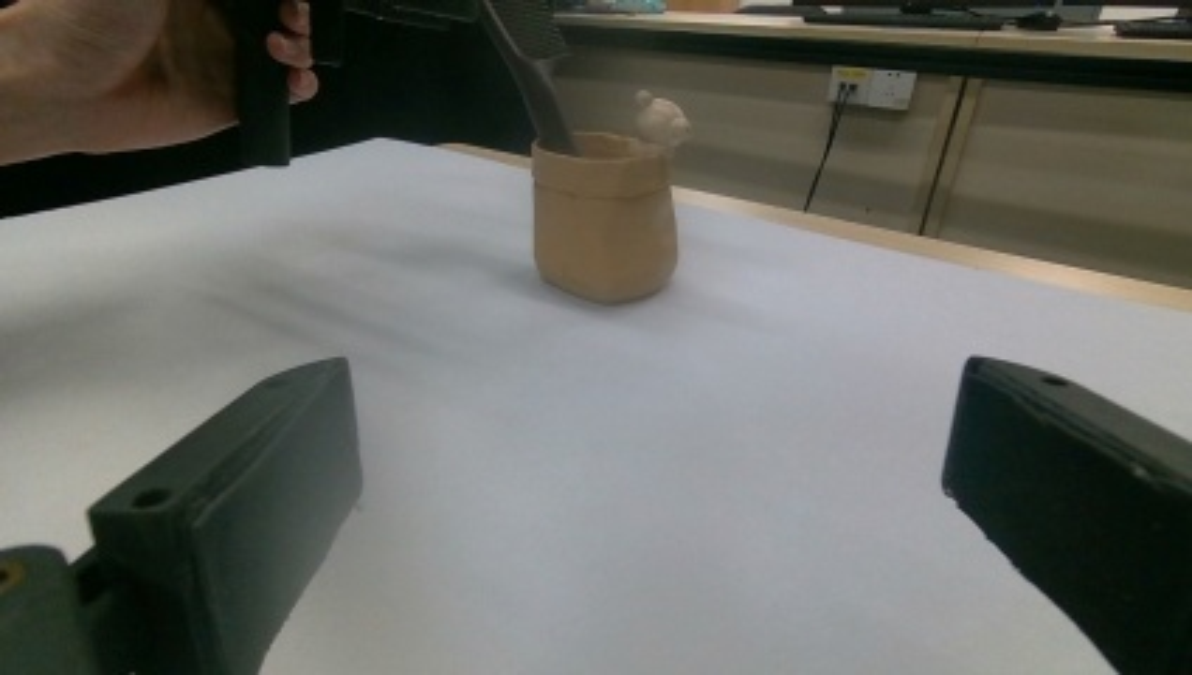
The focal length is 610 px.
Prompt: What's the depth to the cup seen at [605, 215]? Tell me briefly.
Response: I'd estimate 314 mm.

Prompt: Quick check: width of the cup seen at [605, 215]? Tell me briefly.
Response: Maybe 75 mm.

